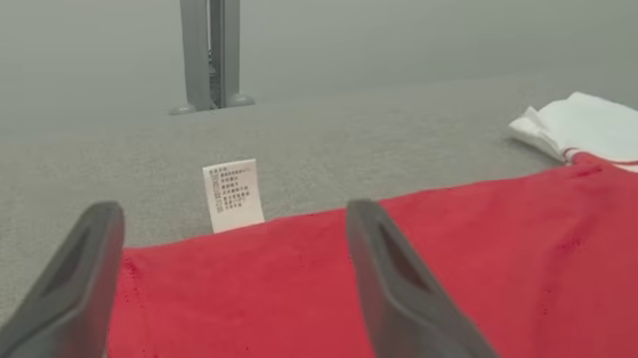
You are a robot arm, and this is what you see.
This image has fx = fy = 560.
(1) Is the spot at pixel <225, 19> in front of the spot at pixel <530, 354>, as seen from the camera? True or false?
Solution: false
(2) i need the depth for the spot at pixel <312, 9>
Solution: ~69.9 cm
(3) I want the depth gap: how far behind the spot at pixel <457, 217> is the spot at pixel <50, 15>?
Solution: ~26.8 cm
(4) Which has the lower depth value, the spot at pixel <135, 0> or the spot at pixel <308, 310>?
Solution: the spot at pixel <308, 310>
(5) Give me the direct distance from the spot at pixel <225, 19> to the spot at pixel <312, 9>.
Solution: ~11.1 cm
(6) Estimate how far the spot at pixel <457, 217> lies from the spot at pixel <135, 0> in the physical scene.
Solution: ~45.6 cm
